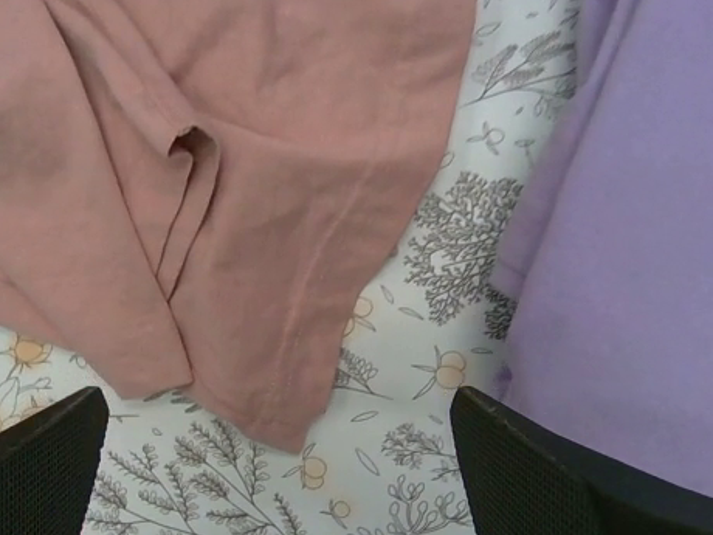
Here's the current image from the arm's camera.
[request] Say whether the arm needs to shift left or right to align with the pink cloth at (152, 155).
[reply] left
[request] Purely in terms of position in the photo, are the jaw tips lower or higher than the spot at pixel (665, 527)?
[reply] higher
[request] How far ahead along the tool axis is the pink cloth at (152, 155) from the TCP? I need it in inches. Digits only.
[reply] 4.0
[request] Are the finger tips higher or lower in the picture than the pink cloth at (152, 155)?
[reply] lower
